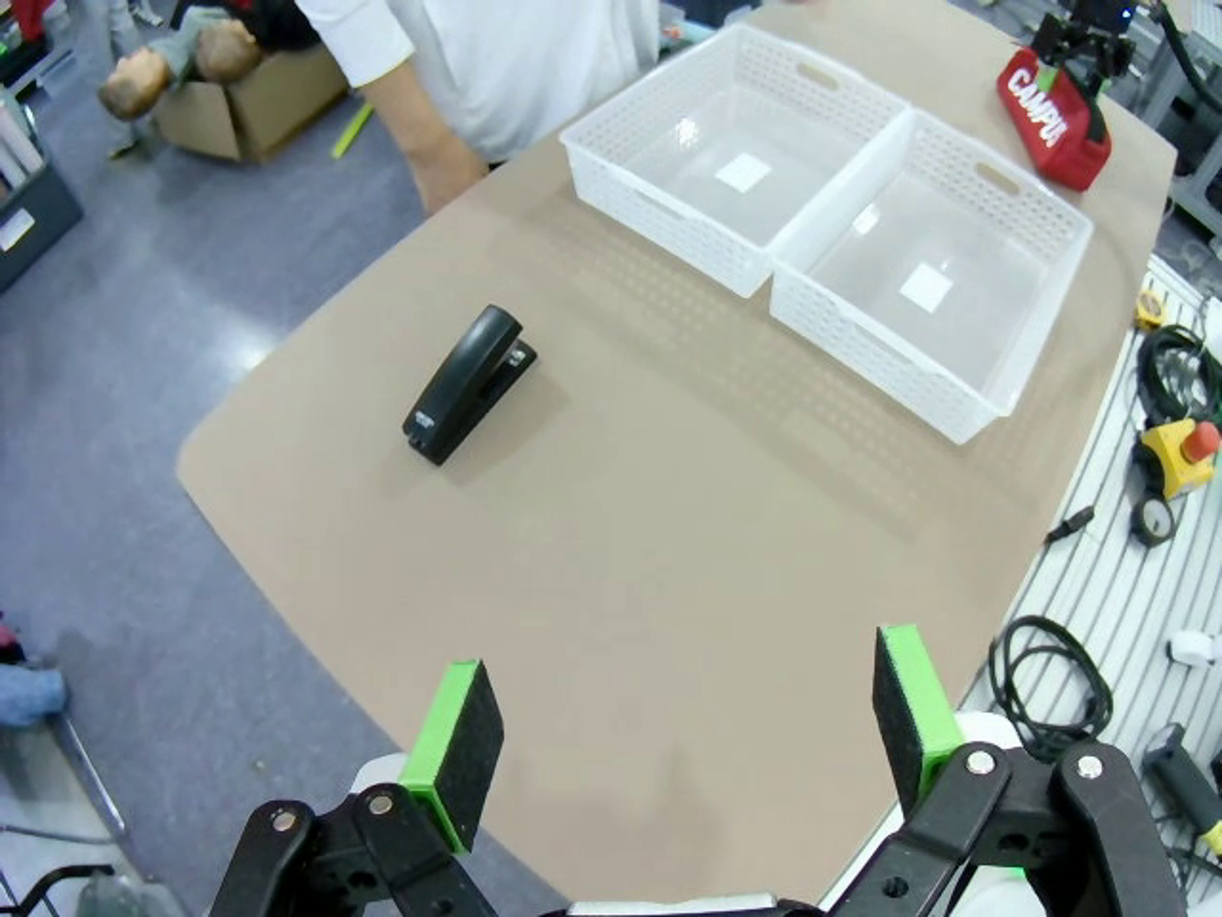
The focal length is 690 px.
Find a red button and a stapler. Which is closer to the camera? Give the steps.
Red button: pixel (1205, 438), depth ~ 55.5 cm
Stapler: pixel (468, 383), depth ~ 48.3 cm
Depths: 48.3 < 55.5
Closer: stapler
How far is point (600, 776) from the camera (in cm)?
41.7
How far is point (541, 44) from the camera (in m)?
0.675
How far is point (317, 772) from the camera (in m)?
1.228
